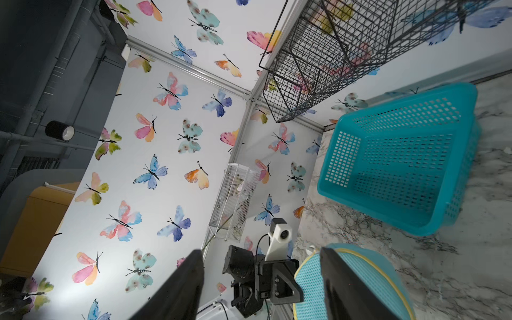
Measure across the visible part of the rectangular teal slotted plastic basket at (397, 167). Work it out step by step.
True size ≈ 26.0 cm
Edge pixels: (381, 220), (418, 93)
Size in the image = √((418 - 381)² + (220 - 93)²) = 132 px
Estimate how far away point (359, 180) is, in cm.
58.2
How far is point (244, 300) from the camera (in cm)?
40.9
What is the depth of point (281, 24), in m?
0.435
